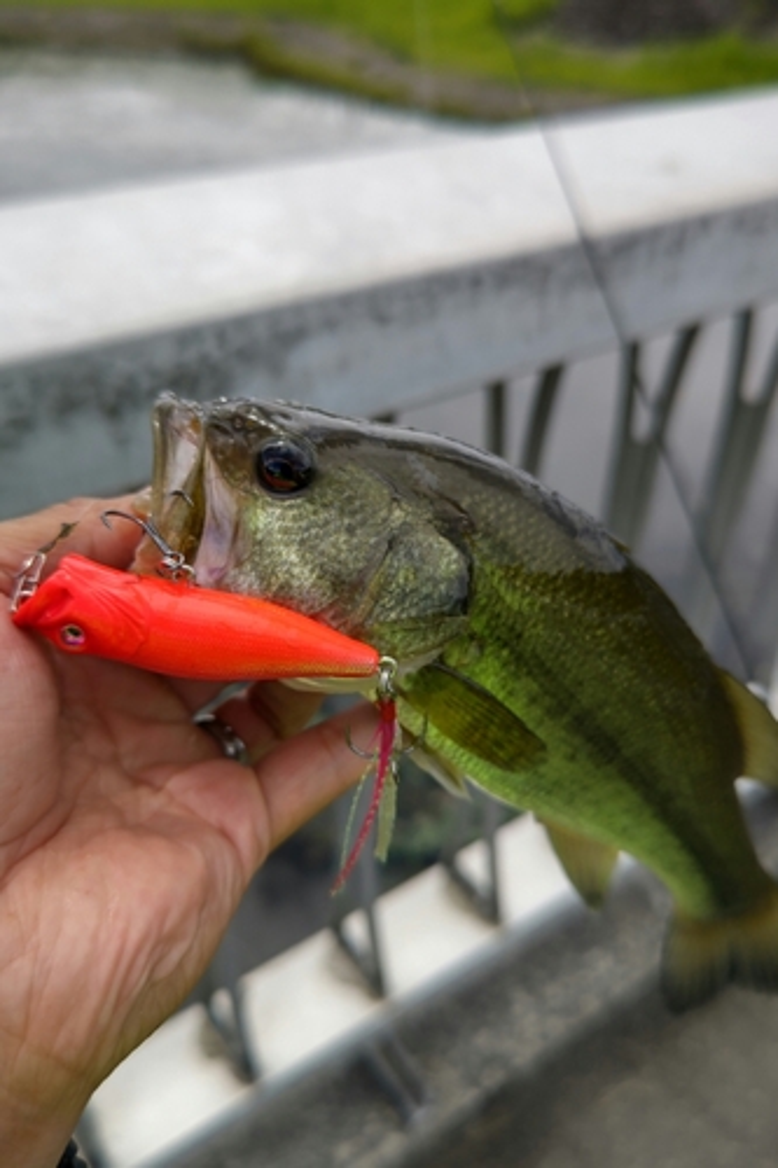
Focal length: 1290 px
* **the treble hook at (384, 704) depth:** 25 centimeters
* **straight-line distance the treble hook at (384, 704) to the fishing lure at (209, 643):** 4 centimeters
